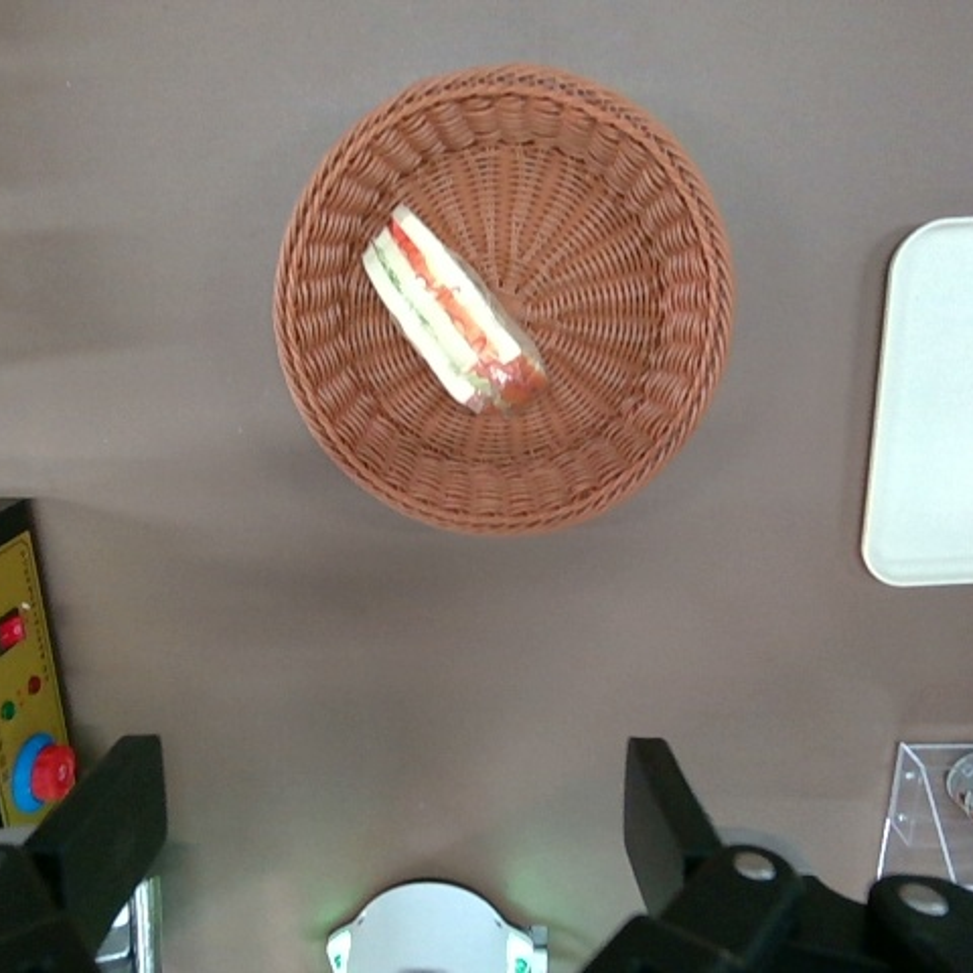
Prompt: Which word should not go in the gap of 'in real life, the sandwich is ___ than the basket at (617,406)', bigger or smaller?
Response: bigger

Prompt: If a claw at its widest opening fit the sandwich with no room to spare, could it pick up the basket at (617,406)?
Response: no

